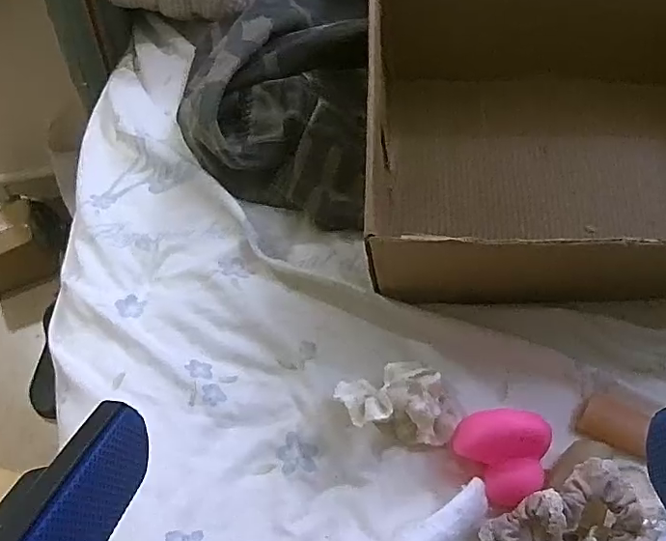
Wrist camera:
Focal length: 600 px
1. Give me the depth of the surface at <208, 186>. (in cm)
41.2 cm
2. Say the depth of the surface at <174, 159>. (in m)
0.437 m
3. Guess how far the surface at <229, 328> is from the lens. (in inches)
13.6 in
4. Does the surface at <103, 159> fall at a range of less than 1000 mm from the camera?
yes
